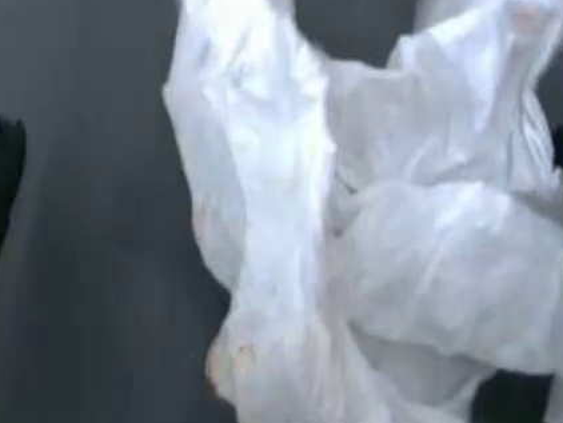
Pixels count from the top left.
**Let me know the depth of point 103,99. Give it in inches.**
Somewhere near 5.2 in.

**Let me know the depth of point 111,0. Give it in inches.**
Somewhere near 5.5 in.

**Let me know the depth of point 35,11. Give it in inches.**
Somewhere near 5.4 in.

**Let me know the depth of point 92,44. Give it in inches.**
Somewhere near 5.3 in.

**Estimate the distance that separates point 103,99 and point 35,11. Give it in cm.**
It's about 2.3 cm.

